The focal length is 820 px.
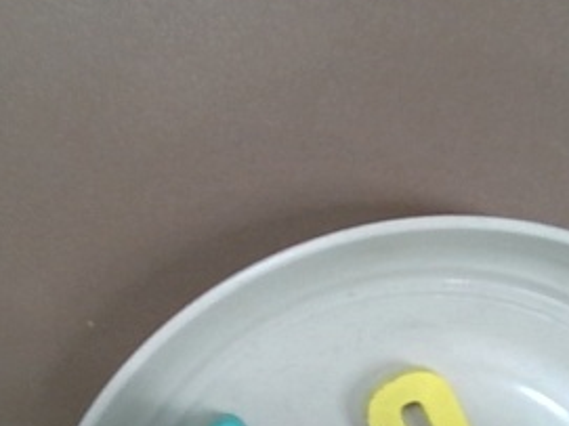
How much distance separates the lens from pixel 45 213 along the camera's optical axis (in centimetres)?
20.5

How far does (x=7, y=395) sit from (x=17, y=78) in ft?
0.261

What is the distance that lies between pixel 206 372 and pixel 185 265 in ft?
0.091

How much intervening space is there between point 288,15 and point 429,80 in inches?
1.50

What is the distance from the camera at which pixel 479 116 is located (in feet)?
0.678

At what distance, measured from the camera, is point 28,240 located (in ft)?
0.673

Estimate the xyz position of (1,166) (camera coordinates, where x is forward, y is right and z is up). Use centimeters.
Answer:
(20.5, -7.0, 1.1)

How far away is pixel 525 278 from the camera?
198mm

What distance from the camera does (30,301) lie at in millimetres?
205

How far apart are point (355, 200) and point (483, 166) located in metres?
0.034

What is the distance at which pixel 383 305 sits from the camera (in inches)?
7.92

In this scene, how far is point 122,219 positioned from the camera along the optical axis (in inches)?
8.08

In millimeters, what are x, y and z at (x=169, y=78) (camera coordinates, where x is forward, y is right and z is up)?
(205, -28, 32)

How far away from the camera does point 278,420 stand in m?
0.203

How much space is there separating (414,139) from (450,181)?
0.046 ft

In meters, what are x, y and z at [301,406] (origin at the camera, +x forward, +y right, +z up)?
(0.203, 0.004, -0.049)

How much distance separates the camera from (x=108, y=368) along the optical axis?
20.7 centimetres

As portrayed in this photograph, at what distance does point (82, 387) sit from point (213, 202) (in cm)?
5.8
